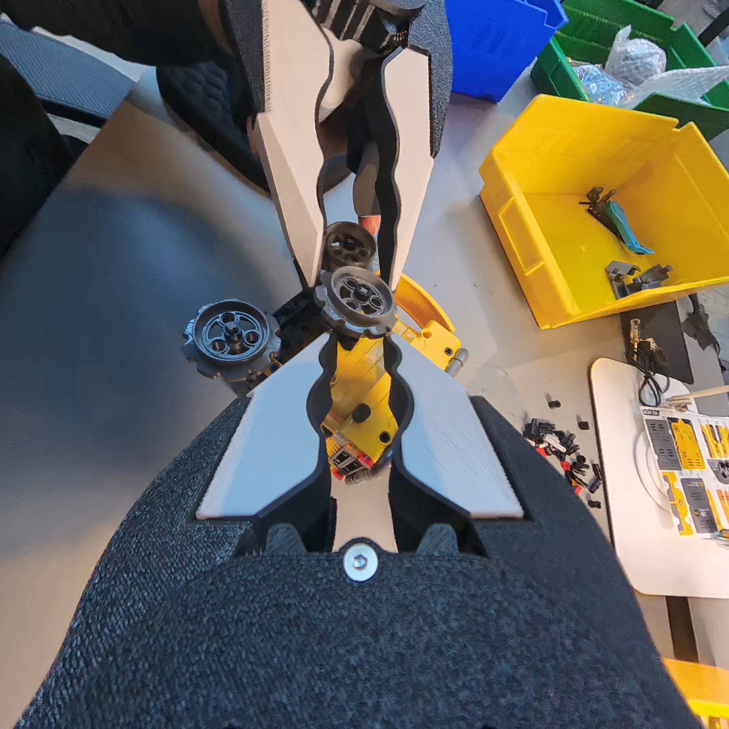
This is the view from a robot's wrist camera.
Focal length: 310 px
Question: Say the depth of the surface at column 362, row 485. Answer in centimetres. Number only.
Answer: 23.1

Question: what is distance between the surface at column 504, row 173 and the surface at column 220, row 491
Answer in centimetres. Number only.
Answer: 38.5

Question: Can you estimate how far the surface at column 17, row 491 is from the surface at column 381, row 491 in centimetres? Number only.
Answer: 21.9

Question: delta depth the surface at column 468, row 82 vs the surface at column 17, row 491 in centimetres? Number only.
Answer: 24.7

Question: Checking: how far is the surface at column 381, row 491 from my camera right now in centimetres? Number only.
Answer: 23.4

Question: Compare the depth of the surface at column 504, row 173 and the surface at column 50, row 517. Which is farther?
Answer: surface at column 504, row 173

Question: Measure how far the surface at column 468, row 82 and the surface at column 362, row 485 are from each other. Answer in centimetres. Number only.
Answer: 53.2

